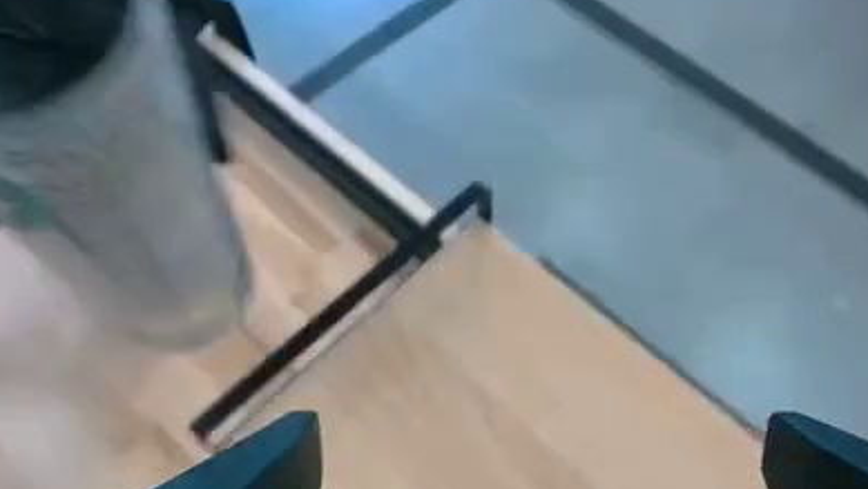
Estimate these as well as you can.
**Question:** How far am I from the shelf board at (521, 445), measured at the fingertips?
**Answer:** About 27.1 cm

